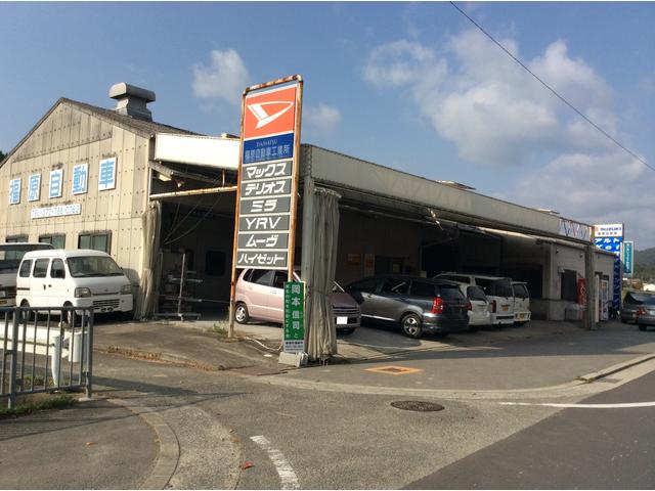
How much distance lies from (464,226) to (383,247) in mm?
4505

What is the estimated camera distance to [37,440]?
5570 millimetres

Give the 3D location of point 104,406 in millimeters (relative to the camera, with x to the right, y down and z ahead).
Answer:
(-2801, 2028, 6949)

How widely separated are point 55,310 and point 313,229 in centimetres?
549

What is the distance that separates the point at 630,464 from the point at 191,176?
13.3 meters

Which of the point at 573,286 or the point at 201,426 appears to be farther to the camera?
the point at 573,286

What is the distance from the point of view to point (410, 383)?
957 centimetres

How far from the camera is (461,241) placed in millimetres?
28016

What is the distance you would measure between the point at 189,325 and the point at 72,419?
823 centimetres

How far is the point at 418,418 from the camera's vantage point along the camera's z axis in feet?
22.8

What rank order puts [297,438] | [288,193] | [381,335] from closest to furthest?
1. [297,438]
2. [288,193]
3. [381,335]

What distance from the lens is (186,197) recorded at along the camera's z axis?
16547 mm

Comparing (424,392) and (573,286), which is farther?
(573,286)

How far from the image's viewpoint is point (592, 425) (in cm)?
680

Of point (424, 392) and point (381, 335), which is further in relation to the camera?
point (381, 335)

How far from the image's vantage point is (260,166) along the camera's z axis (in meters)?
12.2

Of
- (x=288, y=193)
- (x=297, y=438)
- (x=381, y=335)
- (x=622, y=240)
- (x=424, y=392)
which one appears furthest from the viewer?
(x=622, y=240)

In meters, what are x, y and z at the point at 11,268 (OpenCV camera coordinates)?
(-10.37, 0.76, 18.14)

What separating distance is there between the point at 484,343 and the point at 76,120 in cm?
1598

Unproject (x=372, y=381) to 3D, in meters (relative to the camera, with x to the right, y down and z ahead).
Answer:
(0.78, 2.36, 9.62)

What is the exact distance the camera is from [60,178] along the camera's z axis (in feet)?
66.4

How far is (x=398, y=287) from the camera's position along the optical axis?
16.1 meters

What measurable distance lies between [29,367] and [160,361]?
239 centimetres
